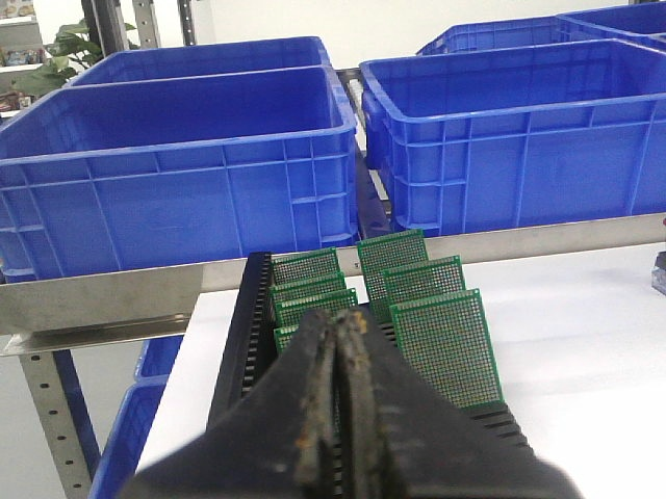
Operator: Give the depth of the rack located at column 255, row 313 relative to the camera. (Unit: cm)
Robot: Around 35.9 centimeters
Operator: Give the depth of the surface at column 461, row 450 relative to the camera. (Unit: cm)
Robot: Around 6.4 centimeters
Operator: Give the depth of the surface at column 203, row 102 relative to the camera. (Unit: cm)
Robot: Around 81.3 centimeters
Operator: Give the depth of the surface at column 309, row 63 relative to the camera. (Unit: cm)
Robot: Around 108.3 centimeters
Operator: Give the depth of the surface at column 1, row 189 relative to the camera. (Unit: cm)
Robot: Around 53.0 centimeters
